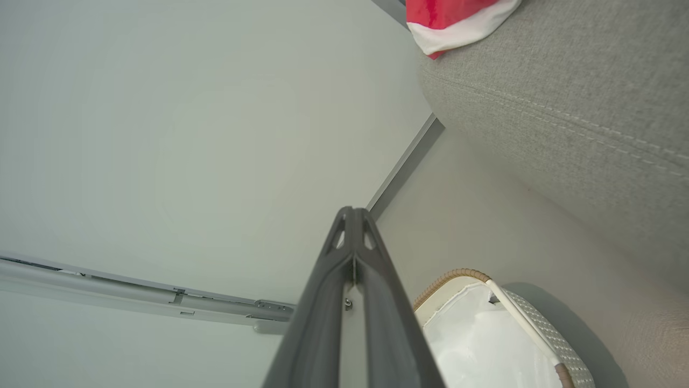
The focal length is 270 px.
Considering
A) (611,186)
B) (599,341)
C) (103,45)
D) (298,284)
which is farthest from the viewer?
(298,284)

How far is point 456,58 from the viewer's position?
0.28 m

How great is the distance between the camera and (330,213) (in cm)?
83.3

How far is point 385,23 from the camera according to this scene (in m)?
0.56

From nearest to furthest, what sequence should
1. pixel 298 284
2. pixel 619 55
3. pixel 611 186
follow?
pixel 619 55
pixel 611 186
pixel 298 284

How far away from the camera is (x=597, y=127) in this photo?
0.524 feet

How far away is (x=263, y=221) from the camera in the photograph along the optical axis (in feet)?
2.65

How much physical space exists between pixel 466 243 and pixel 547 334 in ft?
0.98

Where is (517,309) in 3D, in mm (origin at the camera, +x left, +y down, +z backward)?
(-207, 115, -313)

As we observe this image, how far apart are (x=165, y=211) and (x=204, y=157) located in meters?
0.21

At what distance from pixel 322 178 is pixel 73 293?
2.403ft

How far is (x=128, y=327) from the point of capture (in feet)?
2.23

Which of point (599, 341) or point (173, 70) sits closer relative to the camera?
point (599, 341)

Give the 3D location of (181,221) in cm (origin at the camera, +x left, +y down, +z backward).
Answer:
(47.9, 2.3, -76.0)

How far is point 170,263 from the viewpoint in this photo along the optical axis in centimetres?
84.4

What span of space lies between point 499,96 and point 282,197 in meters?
0.63

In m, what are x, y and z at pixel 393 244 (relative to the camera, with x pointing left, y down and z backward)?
(-0.146, 0.094, -0.811)

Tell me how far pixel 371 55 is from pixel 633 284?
62.1 cm

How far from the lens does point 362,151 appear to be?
28.69 inches

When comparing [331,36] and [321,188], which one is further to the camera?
[321,188]

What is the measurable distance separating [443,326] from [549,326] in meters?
0.17

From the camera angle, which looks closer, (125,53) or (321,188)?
(125,53)

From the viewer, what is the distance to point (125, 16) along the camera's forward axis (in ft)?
1.54
